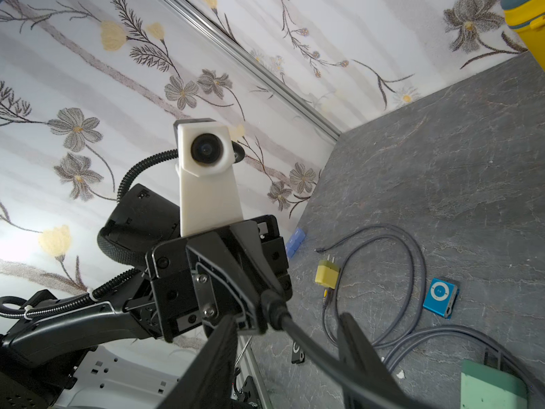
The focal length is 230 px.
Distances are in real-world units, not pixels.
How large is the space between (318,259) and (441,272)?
29.3 cm

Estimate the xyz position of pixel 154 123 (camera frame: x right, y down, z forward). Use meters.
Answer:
(-0.350, -0.227, 0.701)

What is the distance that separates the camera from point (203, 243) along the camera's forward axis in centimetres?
15.0

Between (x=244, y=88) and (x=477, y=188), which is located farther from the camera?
(x=244, y=88)

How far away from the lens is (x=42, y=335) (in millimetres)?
286

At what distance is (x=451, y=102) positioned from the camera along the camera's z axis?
429 mm

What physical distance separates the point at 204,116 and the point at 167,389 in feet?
2.13

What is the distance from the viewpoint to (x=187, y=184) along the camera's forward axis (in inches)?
6.35

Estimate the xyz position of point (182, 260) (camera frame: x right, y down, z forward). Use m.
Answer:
(-0.059, 0.034, 0.158)

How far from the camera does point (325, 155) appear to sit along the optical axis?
0.88 meters

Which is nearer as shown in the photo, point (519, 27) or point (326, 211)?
point (519, 27)

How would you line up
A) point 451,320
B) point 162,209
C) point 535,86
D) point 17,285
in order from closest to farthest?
point 162,209 → point 451,320 → point 535,86 → point 17,285

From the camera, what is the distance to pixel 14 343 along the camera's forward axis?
286 millimetres

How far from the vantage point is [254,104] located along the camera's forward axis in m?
0.79

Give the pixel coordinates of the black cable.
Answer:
(304, 339)

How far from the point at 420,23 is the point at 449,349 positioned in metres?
0.53

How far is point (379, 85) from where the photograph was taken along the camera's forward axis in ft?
1.97

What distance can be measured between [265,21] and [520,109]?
59.5 centimetres
